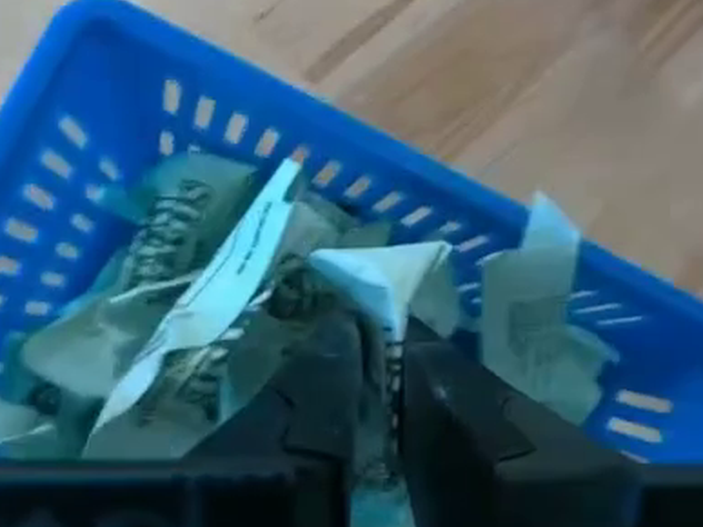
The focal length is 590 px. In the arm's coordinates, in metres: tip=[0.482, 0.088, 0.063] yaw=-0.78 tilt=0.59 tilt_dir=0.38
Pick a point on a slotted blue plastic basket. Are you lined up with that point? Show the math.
Slotted blue plastic basket: pixel (129, 93)
Spot straight below the gripper: (320, 348)
Offset right in the image ≈ -0.047 m
Offset up in the image ≈ 0.048 m
Image right, in the arm's axes = (cos(yaw), sin(yaw)) = (cos(-0.78), sin(-0.78)) = (0.711, -0.703)
Image up, in the arm's axes = (-sin(yaw), cos(yaw)) = (0.703, 0.711)
Move = offset right × image right + offset up × image up = -0.047 × (0.711, -0.703) + 0.048 × (0.703, 0.711) = (0.000, 0.067) m
Goal = tip + move = (0.482, 0.088) + (0.000, 0.067) = (0.482, 0.155) m
Distance to move = √(0.000² + 0.067²) = 0.067 m
Lined up (within 0.02 m)? 0.067 ≥ 0.02, so no
